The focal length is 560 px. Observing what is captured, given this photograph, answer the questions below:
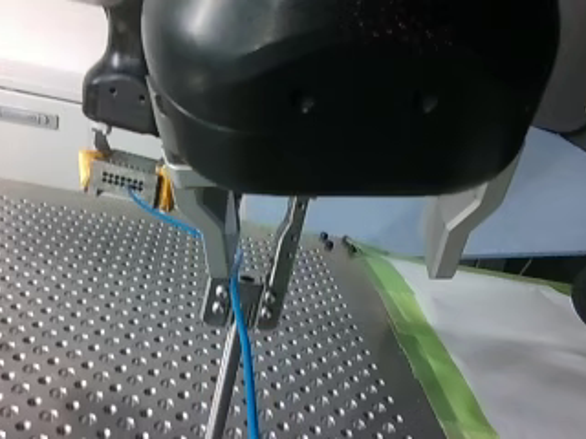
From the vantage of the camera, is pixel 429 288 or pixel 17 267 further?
pixel 429 288

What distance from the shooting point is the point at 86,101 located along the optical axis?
0.333 meters

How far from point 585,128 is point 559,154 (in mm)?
117

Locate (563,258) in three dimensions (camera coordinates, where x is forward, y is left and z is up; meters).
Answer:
(0.797, -0.385, -0.056)

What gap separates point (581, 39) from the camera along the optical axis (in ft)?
3.455

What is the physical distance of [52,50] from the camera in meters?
1.107

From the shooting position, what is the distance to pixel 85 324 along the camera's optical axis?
39.1 cm

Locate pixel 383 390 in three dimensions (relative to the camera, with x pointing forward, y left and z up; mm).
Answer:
(392, -64, -121)

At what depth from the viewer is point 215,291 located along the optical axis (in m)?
0.214

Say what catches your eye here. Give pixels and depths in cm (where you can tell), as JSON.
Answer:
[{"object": "held connector", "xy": [123, 174], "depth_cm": 35.0}, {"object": "thin post", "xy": [220, 396], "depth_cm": 23.1}, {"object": "clip", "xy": [268, 299], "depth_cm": 22.0}, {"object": "blue cable", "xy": [246, 366]}]

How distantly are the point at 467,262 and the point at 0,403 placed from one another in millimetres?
621

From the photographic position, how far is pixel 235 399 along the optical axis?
1.125 feet

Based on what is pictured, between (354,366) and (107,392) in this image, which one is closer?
(107,392)

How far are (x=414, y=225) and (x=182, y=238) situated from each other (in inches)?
14.45

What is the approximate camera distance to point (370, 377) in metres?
0.404

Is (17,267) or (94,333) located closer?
(94,333)

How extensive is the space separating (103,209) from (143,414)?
0.347m

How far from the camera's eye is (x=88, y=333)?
14.87 inches
